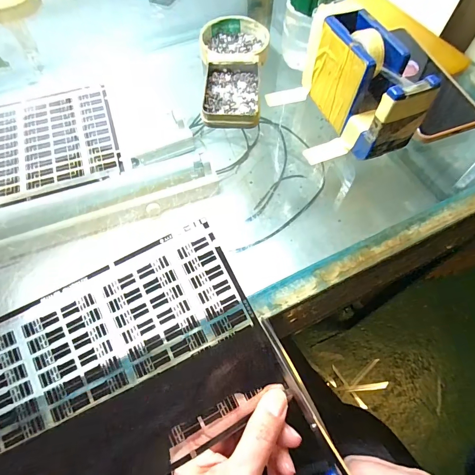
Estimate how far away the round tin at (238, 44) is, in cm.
39.0
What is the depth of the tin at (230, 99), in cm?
35.2
